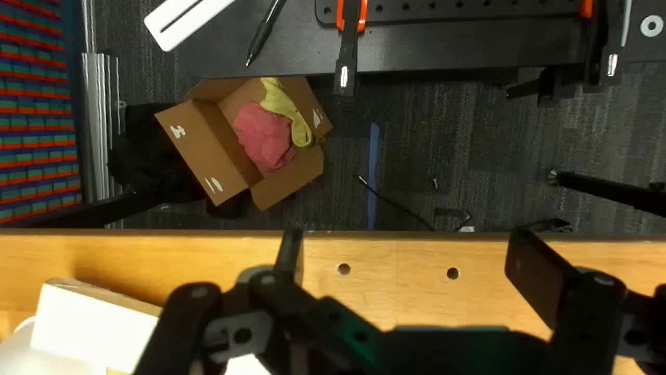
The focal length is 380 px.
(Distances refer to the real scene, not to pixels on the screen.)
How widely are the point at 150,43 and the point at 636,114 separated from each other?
61.44 inches

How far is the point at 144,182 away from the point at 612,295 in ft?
4.239

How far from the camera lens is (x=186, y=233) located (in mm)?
316

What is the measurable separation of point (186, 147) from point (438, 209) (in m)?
0.809

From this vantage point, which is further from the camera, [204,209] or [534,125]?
[204,209]

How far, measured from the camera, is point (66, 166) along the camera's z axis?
45.63 inches

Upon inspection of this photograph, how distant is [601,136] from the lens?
1.188m

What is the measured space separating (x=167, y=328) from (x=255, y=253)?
21.1 centimetres

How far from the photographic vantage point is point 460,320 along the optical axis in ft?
0.965

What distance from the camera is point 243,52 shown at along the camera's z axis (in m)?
0.424

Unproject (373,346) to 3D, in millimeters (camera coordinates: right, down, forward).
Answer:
(8, 34, 82)

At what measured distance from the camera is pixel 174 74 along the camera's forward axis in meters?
1.282

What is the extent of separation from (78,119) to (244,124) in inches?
20.69

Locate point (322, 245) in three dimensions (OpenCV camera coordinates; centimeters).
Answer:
(-1.0, 4.3, 29.5)

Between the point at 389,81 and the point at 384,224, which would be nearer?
the point at 389,81

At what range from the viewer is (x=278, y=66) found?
16.68 inches

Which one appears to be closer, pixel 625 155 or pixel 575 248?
pixel 575 248

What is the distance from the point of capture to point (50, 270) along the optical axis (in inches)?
12.79

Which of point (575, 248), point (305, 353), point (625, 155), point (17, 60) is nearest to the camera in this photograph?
point (305, 353)

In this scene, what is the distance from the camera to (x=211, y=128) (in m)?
1.064

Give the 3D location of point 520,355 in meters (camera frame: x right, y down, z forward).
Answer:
(0.042, 0.038, 0.087)

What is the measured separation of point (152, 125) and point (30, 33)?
379mm

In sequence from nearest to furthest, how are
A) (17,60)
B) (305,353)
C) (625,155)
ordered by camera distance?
(305,353) < (17,60) < (625,155)
